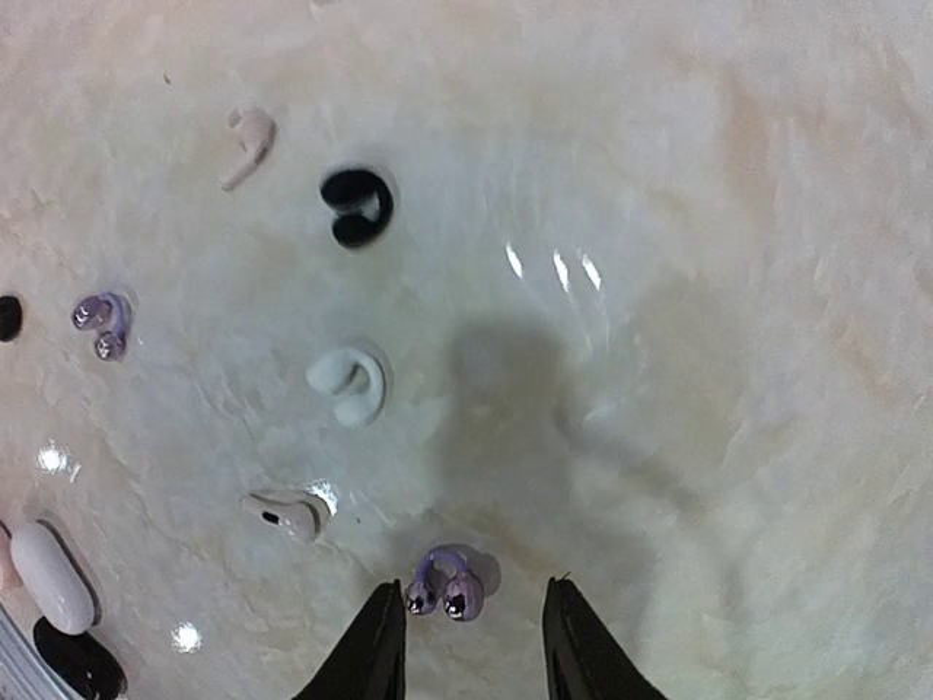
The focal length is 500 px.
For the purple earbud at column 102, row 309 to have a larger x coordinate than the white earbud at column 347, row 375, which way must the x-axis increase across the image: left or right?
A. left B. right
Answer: A
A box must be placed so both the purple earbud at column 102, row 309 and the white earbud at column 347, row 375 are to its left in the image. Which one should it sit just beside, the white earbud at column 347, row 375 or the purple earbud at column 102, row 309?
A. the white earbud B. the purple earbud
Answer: A
